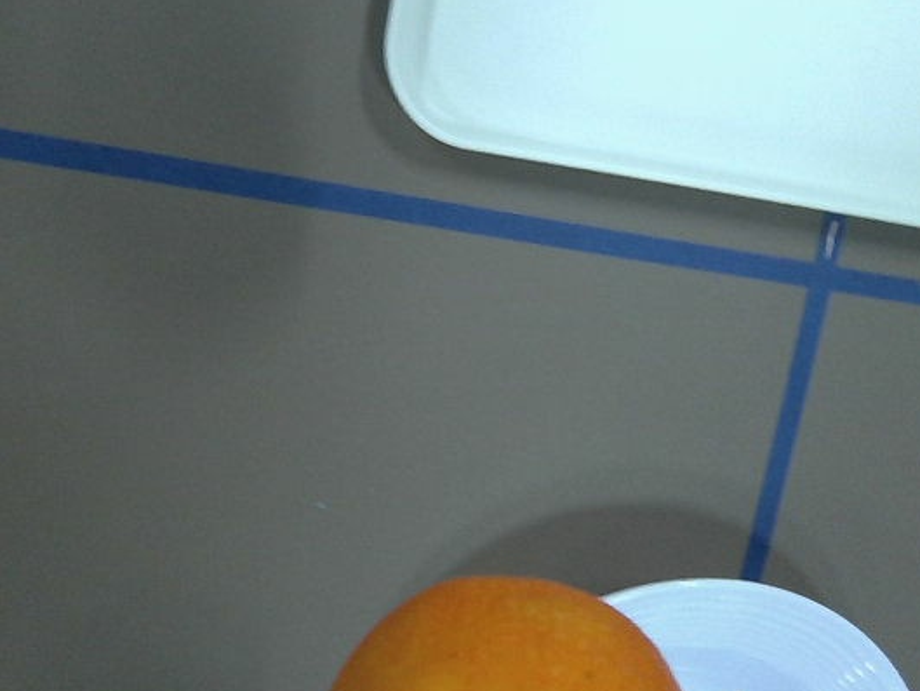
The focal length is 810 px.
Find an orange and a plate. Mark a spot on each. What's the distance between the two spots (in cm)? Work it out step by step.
Orange: at (487, 658), depth ≈ 13.1 cm
Plate: at (769, 667), depth ≈ 31.5 cm
Offset across the image ≈ 14.3 cm
Depth offset = 31.5 - 13.1 = 18.4 cm
Straight-line distance = √(offset across the image² + depth offset²) = √(14.3² + 18.4²) = 23.3 cm
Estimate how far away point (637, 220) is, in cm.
30.4
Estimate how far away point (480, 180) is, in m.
0.293
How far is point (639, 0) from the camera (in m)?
0.291
